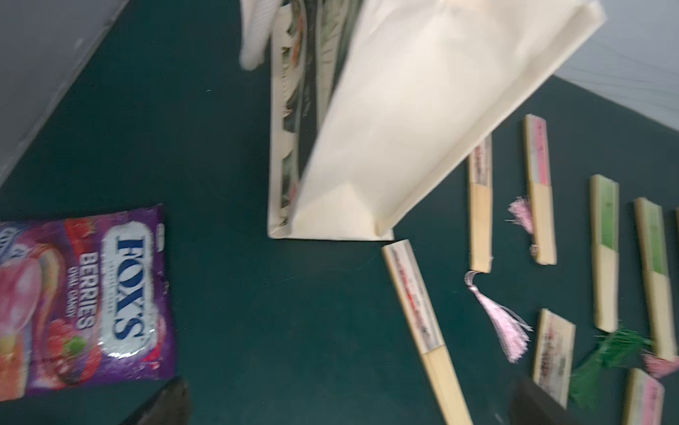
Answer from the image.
Prompt: What is the Euclidean distance between the purple candy packet at pixel (45, 305) and the green mat at pixel (264, 336) in millimeters?
Response: 160 mm

Prompt: Depth-wise, the spot at (237, 411) or the spot at (150, 42): which comes first?
Response: the spot at (237, 411)

Prompt: Say how far the spot at (237, 411) is from the spot at (536, 21). I need it in millimeters.
Response: 319 mm

Prompt: At what distance from the camera does the green mat at pixel (264, 336) appear in millimeters?
Response: 298 mm

Prompt: Report the point-to-point distance between the spot at (632, 233) and the spot at (667, 411). I need it in millimeters.
Response: 208 mm

Prompt: So how far away from us is the purple candy packet at pixel (45, 305) in this picture in millimeters?
Response: 243 mm

